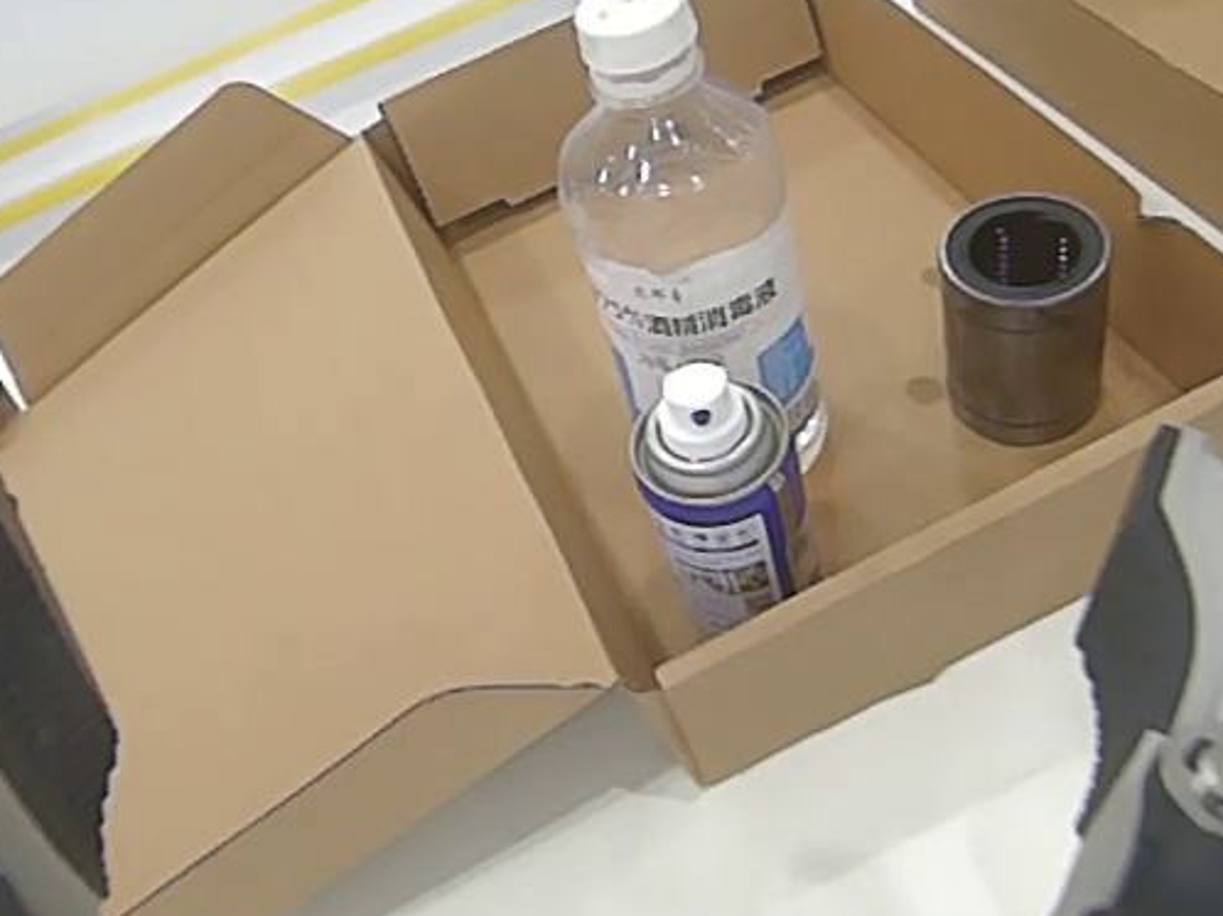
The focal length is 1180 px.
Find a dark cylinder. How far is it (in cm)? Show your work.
Position in the image: (1025, 266)
Opposite edges: (1026, 195), (1026, 443)
Apparent size = 443 - 195 = 248 px
Physical size ~ 8.1 cm
Depth = focal length * physical size / apparent size = 1180 * 8.1 / 248 = 38.5 cm
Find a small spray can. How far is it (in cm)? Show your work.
Position in the image: (720, 475)
Opposite edges: (654, 515), (798, 466)
Apparent size = sqrt((798 - 654)**2 + (515 - 466)**2) = 152 px
Physical size ~ 4.0 cm
Depth = focal length * physical size / apparent size = 1180 * 4.0 / 152 = 31.1 cm
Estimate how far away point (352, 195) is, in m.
0.499
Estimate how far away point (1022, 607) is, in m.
0.346
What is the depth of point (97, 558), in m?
0.446
